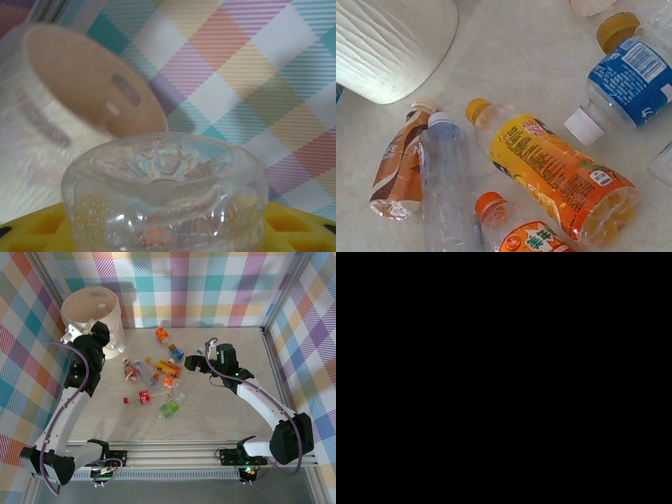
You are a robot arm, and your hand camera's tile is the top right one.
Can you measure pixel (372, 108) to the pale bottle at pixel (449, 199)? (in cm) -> 32.0 cm
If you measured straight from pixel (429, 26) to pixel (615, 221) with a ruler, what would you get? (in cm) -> 38.1 cm
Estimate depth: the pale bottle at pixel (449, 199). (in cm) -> 36.2 cm
